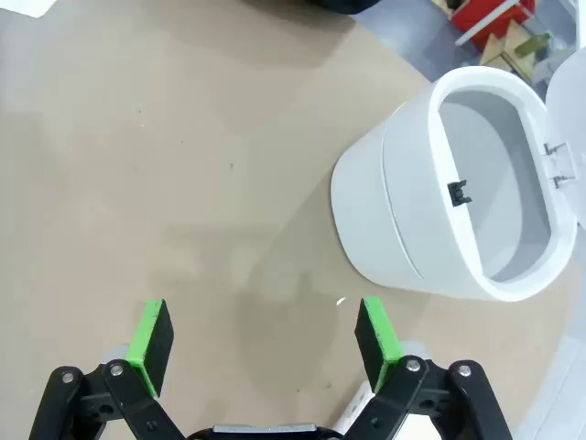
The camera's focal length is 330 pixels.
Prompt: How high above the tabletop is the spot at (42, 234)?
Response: 0.000 m

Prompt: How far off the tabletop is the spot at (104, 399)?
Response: 0.151 m

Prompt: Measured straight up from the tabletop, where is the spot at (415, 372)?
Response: 0.165 m

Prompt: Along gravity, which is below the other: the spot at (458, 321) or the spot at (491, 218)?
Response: The spot at (458, 321)

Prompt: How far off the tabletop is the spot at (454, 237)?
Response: 0.131 m

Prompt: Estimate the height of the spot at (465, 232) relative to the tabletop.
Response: 0.130 m

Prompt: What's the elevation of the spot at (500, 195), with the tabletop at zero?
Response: 0.071 m

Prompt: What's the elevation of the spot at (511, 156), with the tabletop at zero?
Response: 0.094 m

